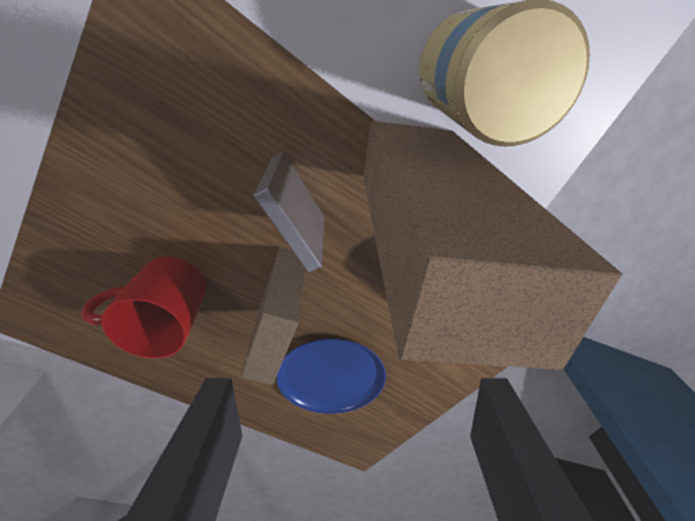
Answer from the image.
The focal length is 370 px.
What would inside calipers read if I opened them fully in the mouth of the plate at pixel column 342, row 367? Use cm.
about 14 cm
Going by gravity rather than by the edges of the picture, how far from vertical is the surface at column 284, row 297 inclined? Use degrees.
about 0°
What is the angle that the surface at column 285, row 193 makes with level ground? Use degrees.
about 90°
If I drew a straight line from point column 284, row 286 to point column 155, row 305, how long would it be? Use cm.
about 17 cm
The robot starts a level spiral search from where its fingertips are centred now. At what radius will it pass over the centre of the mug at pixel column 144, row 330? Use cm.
about 23 cm
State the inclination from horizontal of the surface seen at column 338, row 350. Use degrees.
about 0°
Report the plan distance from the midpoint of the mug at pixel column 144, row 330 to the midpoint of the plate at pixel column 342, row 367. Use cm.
about 22 cm
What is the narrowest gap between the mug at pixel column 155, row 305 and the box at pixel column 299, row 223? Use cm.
about 13 cm
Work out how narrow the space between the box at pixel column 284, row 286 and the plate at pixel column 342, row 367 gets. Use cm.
about 5 cm
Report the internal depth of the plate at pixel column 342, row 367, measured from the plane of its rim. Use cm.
about 1 cm
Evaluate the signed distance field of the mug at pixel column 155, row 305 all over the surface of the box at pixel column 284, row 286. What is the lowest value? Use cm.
about 6 cm
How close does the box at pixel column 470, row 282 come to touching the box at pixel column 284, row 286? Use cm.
about 10 cm
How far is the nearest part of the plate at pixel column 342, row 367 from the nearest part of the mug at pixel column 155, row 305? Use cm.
about 12 cm
